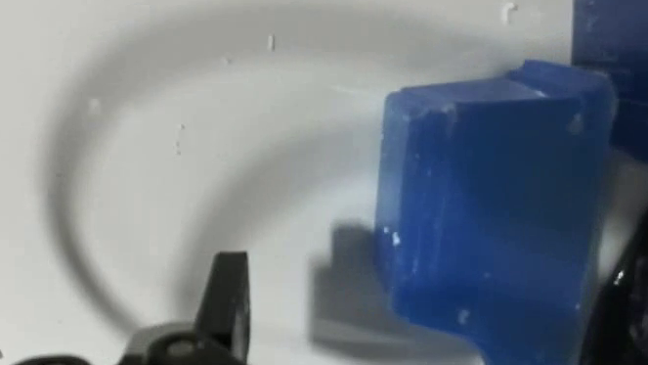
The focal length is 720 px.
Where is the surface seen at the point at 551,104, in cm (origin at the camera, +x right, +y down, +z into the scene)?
(5.3, -1.8, 16.9)

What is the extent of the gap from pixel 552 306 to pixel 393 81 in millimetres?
80

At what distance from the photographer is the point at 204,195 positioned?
0.210m

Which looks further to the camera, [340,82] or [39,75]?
[340,82]

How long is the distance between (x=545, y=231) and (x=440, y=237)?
26mm

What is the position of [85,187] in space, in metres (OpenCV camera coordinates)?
(-0.067, 0.001, 0.200)

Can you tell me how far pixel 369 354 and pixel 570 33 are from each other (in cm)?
12.2

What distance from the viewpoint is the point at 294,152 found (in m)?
0.214

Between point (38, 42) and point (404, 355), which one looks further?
point (404, 355)

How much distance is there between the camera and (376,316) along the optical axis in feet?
0.769

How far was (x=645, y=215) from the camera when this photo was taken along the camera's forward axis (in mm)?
253

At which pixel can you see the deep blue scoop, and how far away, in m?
(492, 205), 0.175 m

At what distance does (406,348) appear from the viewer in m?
0.240

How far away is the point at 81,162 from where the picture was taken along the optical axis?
0.652 feet

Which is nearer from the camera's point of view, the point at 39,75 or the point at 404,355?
the point at 39,75

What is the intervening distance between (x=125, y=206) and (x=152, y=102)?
0.031 meters

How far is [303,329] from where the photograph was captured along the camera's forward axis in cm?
22.8

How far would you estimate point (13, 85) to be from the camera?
0.621ft
